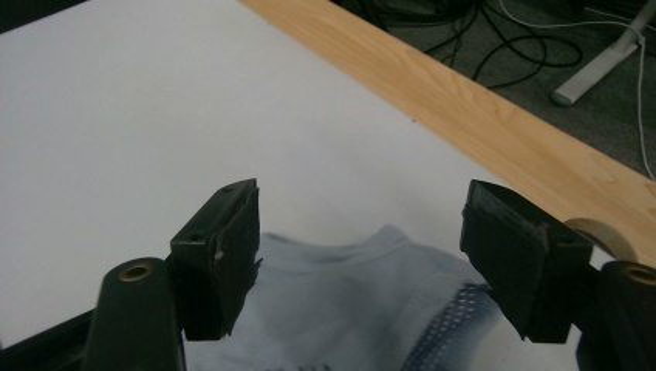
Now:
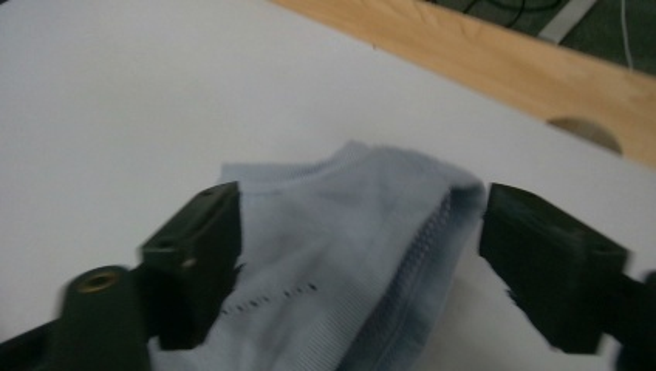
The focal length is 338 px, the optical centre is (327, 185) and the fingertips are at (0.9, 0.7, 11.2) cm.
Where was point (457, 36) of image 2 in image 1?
[491, 116]
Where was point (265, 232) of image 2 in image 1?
[288, 308]
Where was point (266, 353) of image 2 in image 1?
out of view
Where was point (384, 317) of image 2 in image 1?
out of view
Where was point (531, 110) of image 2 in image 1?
[556, 206]
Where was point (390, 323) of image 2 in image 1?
out of view
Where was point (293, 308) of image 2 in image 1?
out of view
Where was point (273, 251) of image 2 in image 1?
[294, 326]
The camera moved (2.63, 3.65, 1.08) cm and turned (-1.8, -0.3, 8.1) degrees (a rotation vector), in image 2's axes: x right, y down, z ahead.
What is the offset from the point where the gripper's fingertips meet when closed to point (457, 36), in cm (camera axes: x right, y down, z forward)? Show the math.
In image 1: (491, 116)
Lens distortion: small
Corrected for the turn = (491, 116) rotated by (1.8, 0.3, -8.1) degrees = (482, 82)
Disparity in y = 82 - 36 = 46 px
Pixels from centre = 82 - 185 = -103 px
Depth = (focal length * move down - pixels from centre * move ahead) / disparity = (338 * 3.65 - (-103) * 1.08) / 46 = (1233.7 - (-111.24)) / 46 = 1344.94 / 46 = 29.2 cm
Right of the camera ≈ 11.3 cm
Down from the camera ≈ -13.0 cm
Offset = (right, down, depth) - fingertips = (11.3, -13.0, 29.2) - (0.9, 0.7, 11.2) = (10.4, -13.7, 18.0) cm
Would the fingertips close on that exact spot? no
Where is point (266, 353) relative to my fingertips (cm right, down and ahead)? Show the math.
In image 1: out of view, so can't triangulate
Depth ≈ 11.5 cm
Right of the camera = (x - centre x) * depth / focal length = (266 - 327) * 11.5 / 338 = -2.1 cm
Down from the camera = (y - centre y) * depth / focal length = (353 - 185) * 11.5 / 338 = 5.7 cm
Offset = (right, down, depth) - fingertips = (-2.1, 5.7, 11.5) - (0.9, 0.7, 11.2) = (-3.0, 5.0, 0.3) cm
Would the fingertips close on that exact spot? no
